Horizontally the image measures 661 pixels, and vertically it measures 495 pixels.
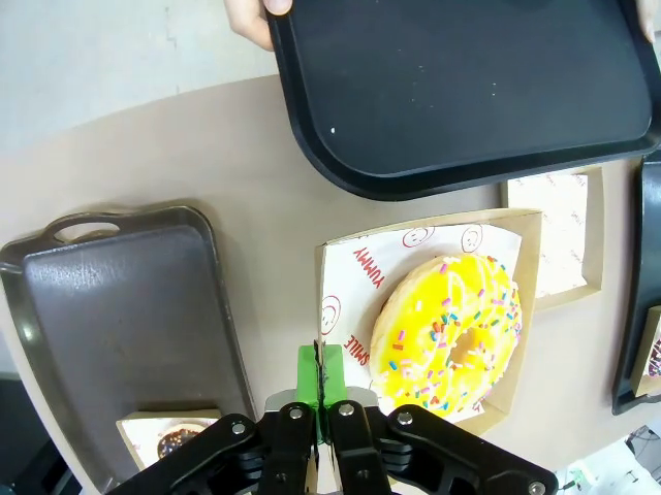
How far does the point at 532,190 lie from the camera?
0.35 metres

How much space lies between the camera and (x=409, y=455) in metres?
0.09

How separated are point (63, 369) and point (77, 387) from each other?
0.094 ft

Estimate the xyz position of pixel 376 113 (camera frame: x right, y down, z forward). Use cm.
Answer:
(2.7, -7.9, 20.3)

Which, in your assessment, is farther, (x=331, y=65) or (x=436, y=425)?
(x=331, y=65)

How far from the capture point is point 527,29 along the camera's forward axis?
0.668ft

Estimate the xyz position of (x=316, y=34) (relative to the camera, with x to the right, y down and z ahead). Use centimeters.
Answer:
(-0.7, -12.4, 18.8)

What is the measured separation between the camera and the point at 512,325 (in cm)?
17.9

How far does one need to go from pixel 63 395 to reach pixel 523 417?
0.60 m

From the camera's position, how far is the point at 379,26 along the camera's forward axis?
0.19m

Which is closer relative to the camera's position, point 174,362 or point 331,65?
point 331,65

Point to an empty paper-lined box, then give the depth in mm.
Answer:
[563, 232], 360 mm

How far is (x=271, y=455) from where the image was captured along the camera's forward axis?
0.08 meters

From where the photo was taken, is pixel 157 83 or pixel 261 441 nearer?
pixel 261 441

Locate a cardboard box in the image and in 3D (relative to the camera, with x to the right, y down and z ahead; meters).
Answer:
[346, 310], at (0.007, 0.025, 0.159)

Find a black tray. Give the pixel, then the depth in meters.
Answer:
(465, 84), 0.206 meters

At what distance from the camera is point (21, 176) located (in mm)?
317

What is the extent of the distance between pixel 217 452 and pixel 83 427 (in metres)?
0.46

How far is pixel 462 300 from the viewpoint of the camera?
16.1 centimetres

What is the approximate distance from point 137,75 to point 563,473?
1.69m

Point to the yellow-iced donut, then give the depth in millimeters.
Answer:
(453, 332), 163 millimeters
